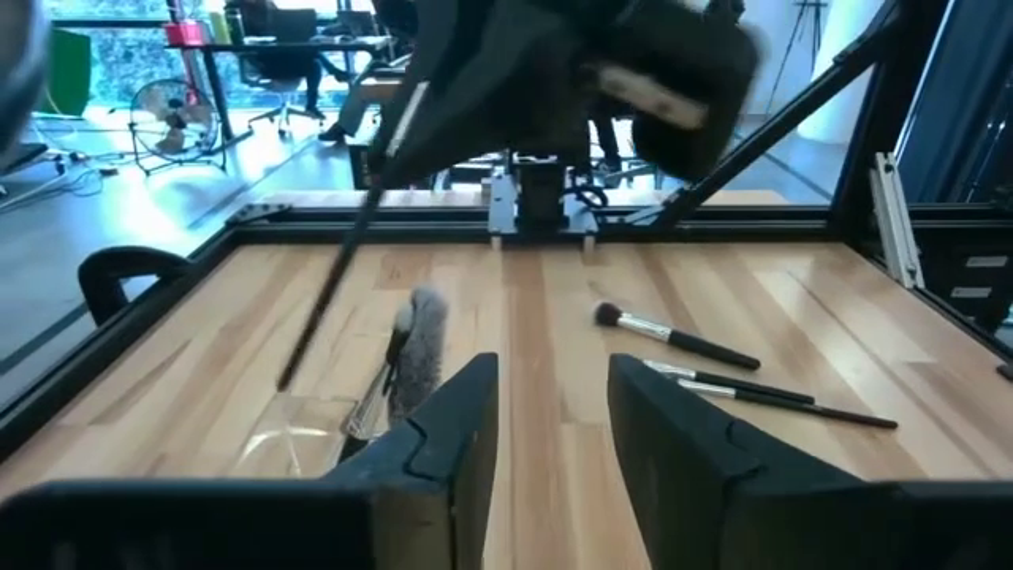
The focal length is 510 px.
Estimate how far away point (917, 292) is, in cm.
49.7
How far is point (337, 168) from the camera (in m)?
3.461
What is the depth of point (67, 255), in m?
2.424
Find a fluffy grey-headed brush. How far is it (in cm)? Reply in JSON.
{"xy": [420, 358], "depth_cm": 22.1}
